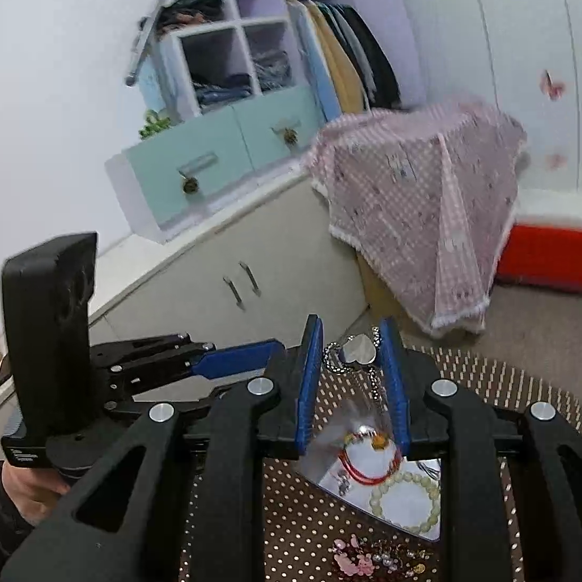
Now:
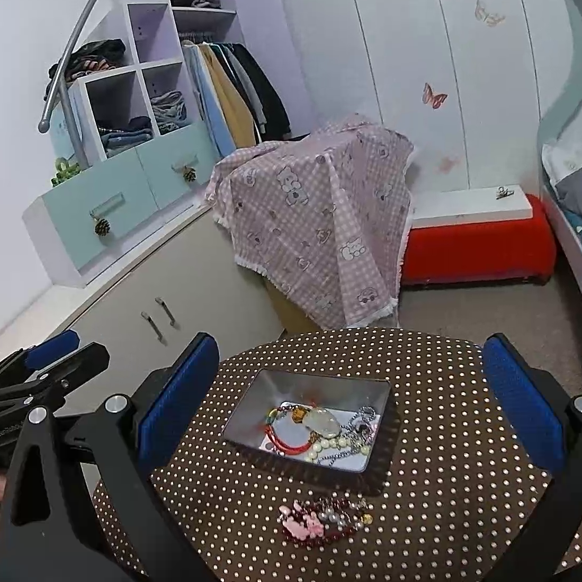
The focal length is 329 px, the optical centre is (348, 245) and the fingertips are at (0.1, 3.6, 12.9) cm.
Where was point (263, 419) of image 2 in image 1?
[338, 441]
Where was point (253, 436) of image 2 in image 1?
[324, 457]
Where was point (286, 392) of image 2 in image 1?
[366, 416]
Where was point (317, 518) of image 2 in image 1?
[371, 560]
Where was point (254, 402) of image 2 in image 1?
[335, 427]
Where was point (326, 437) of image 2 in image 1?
[402, 471]
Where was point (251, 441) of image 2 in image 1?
[321, 464]
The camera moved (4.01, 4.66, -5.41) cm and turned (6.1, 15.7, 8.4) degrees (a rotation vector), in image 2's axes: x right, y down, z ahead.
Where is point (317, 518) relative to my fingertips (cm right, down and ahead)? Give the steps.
Same point in image 1: (371, 560)
Lens distortion: too large to triangulate
Depth ≈ 20.9 cm
Right of the camera ≈ -2.7 cm
Down from the camera ≈ 23.7 cm
From the fingertips = (right, down, depth) - fingertips = (-2.7, 23.7, 20.9) - (0.1, 3.6, 12.9) = (-2.8, 20.1, 8.0) cm
Would closing now pinch that exact spot? no
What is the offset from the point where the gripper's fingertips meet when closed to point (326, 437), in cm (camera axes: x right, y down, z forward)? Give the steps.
Same point in image 1: (402, 471)
Lens distortion: too large to triangulate
Depth ≈ 29.2 cm
Right of the camera ≈ -2.2 cm
Down from the camera ≈ 19.5 cm
From the fingertips = (right, down, depth) - fingertips = (-2.2, 19.5, 29.2) - (0.1, 3.6, 12.9) = (-2.3, 15.9, 16.3) cm
Would closing now pinch that exact spot? no
